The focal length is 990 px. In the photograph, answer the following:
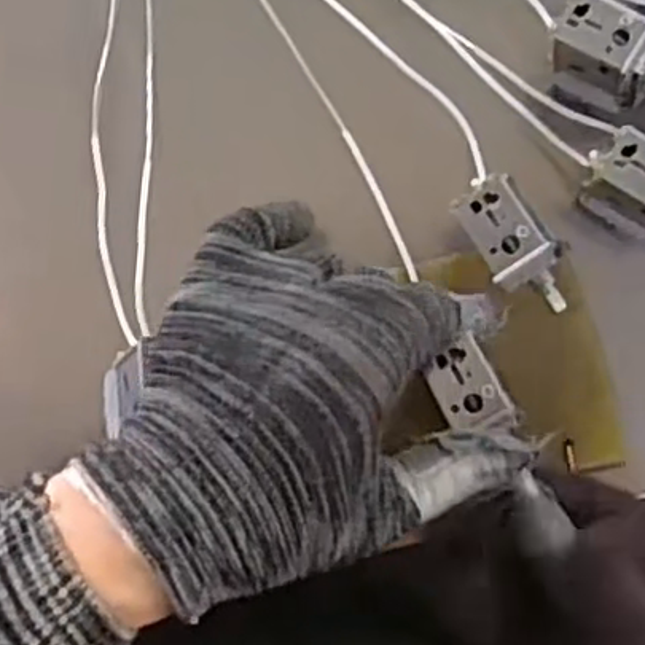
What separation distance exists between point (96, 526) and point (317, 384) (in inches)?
3.01

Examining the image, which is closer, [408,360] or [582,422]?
[408,360]

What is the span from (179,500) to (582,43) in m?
0.21

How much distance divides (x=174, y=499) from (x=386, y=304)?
0.290 ft

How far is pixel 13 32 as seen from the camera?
454 millimetres

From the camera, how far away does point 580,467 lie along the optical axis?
41.0cm

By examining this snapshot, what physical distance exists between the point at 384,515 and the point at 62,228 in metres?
0.25

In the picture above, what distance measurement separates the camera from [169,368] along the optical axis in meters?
0.32

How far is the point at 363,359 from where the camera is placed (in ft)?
0.99

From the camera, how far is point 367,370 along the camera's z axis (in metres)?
0.30

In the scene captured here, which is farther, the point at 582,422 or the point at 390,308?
the point at 582,422

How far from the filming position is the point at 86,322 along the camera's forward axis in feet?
1.61

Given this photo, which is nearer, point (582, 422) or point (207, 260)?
point (207, 260)

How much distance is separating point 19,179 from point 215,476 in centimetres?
23.5

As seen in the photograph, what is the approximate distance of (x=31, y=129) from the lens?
470 mm

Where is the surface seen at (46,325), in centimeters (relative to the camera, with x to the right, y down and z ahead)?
(-13.3, 0.0, 48.8)

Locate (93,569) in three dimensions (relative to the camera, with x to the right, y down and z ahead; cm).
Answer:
(-6.5, 7.0, 29.6)

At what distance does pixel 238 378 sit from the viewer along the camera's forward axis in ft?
1.01

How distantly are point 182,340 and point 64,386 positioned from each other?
0.19 m

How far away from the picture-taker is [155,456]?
308mm

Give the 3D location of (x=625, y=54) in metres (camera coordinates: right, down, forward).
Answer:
(0.110, -0.098, 0.349)
